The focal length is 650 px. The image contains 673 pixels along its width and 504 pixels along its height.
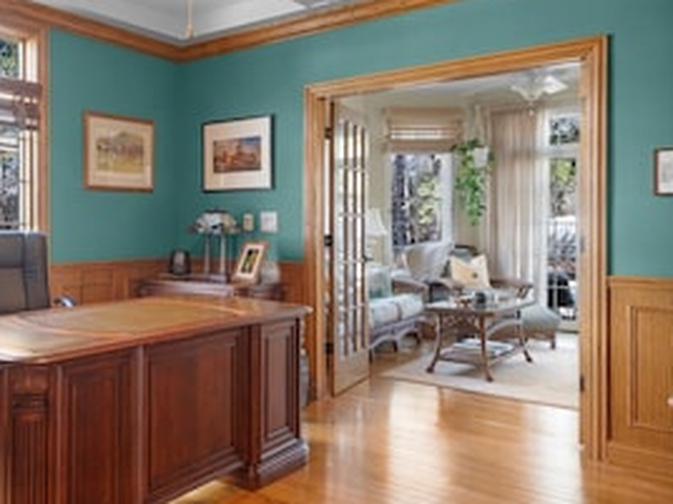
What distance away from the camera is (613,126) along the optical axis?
4.11 metres

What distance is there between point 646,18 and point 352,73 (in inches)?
64.6

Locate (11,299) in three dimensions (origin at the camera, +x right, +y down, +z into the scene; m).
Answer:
(-1.71, 0.26, 3.09)

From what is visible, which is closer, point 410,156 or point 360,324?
point 360,324

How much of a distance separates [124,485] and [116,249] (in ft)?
9.09

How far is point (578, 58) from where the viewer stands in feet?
13.5

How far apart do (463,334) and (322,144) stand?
9.76ft

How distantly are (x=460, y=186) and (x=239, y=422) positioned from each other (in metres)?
5.97

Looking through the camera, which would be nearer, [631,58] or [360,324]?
[631,58]

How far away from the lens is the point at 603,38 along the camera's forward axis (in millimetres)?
4070

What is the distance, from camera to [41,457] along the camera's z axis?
1981 mm

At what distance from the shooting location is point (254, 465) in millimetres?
3095

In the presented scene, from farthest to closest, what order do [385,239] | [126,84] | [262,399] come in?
1. [385,239]
2. [126,84]
3. [262,399]

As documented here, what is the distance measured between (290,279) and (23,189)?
207 centimetres

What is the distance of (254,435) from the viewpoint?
10.1 feet

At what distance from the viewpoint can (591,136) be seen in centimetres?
414

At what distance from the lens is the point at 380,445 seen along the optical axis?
3904 mm

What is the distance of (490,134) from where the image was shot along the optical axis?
28.2 feet

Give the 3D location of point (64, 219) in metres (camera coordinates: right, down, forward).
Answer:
(-1.95, -0.23, 4.30)

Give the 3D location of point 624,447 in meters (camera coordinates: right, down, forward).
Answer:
(1.42, 1.04, 4.05)

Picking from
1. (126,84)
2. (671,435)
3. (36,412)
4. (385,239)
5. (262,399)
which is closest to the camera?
(36,412)

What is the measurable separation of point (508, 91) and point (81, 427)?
7087 mm

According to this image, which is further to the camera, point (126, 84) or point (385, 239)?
point (385, 239)
